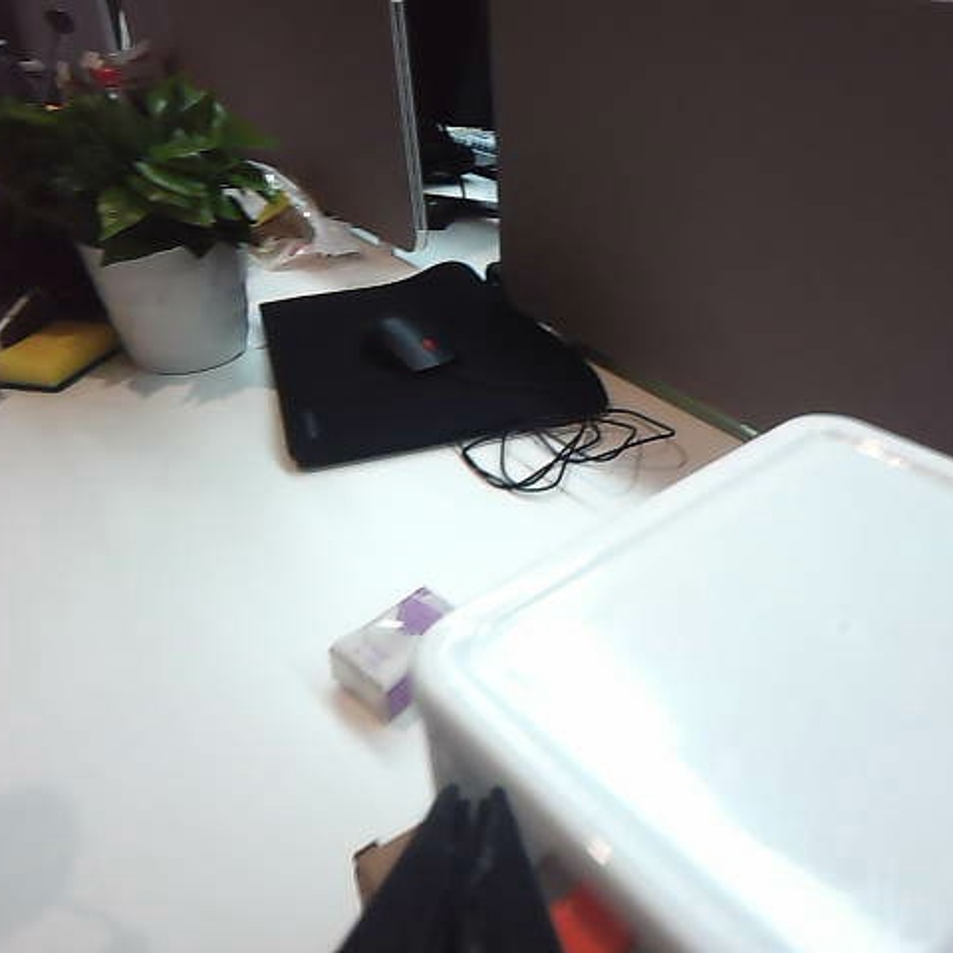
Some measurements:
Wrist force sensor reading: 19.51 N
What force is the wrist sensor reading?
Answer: The wrist sensor is reading 19.51 N.
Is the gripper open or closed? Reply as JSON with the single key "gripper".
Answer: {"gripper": "closed"}
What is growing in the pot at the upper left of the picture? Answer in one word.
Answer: Plant
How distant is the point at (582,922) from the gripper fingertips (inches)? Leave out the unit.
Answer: 3.8
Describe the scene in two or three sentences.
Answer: A white desk stands against dark partitions, with a leafy plant in a white pot and a computer mouse on a black mat towards the back. A small white and purple box lies near the middle, beside a large white container on the right. The dark tips of a gripper reach in from the bottom edge.
